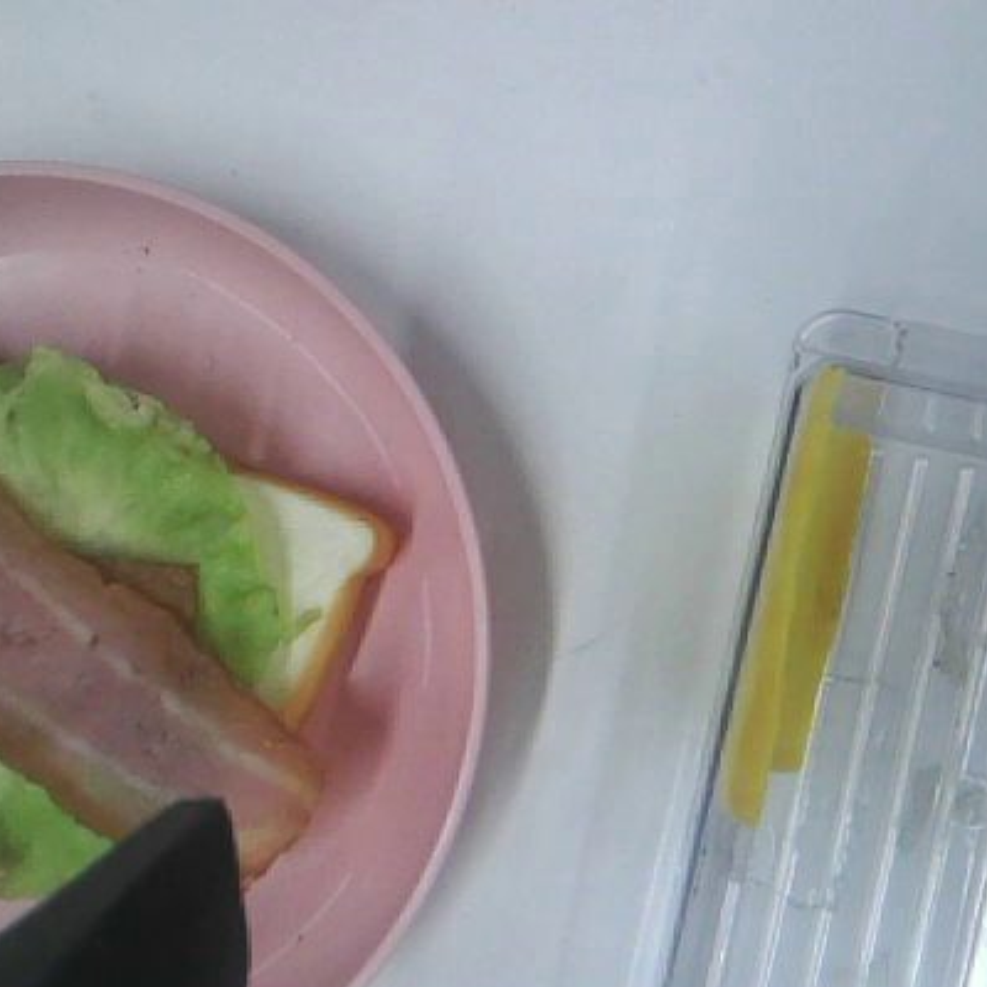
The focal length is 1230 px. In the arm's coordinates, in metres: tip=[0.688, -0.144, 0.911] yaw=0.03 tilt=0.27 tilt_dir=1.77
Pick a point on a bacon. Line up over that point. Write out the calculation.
Bacon: pixel (53, 664)
Spot straight below the gripper: (629, 610)
Gap right in the picture ≈ -0.121 m
Gap up in the picture ≈ -0.008 m
Picture right, in the arm's axes = (cos(yaw), sin(yaw)) = (cos(0.03), sin(0.03)) = (1.000, 0.030)
Picture up, in the arm's axes = (-sin(yaw), cos(yaw)) = (-0.030, 1.000)
Move = gap right · picture right + gap up · picture up = -0.121 · (1.000, 0.030) + (-0.008) · (-0.030, 1.000) = (-0.121, -0.012) m
Target = tip + move = (0.688, -0.144) + (-0.121, -0.012) = (0.567, -0.156) m
Distance to move = √((-0.121)² + (-0.012)²) = 0.122 m
Lined up already (within 0.02 m)? 0.122 ≥ 0.02, so no
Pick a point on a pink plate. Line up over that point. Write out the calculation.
Pink plate: pixel (117, 270)
Spot straight below the gripper: (629, 610)
Gap right in the picture ≈ -0.118 m
Gap up in the picture ≈ 0.077 m
Picture right, in the arm's axes = (cos(yaw), sin(yaw)) = (cos(0.03), sin(0.03)) = (1.000, 0.030)
Picture up, in the arm's axes = (-sin(yaw), cos(yaw)) = (-0.030, 1.000)
Move = gap right · picture right + gap up · picture up = -0.118 · (1.000, 0.030) + 0.077 · (-0.030, 1.000) = (-0.120, 0.073) m
Target = tip + move = (0.688, -0.144) + (-0.120, 0.073) = (0.568, -0.071) m
Distance to move = √((-0.120)² + 0.073²) = 0.140 m
Lined up already (within 0.02 m)? 0.140 ≥ 0.02, so no
